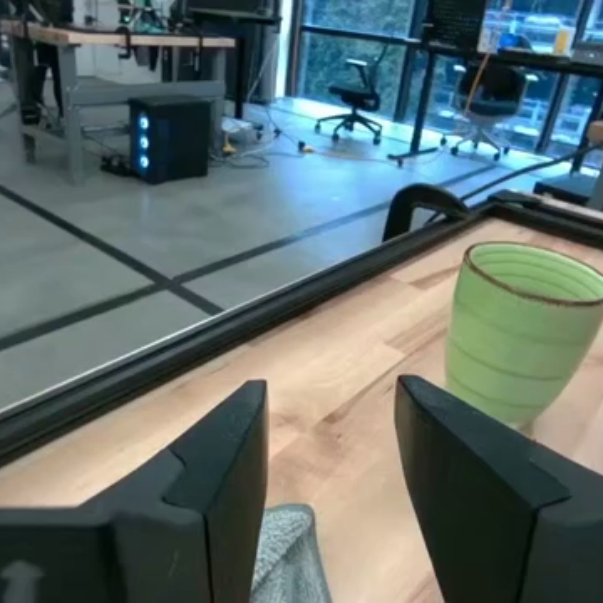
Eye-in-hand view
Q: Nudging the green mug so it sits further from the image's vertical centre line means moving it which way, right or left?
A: Right
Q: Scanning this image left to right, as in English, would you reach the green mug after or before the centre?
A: After
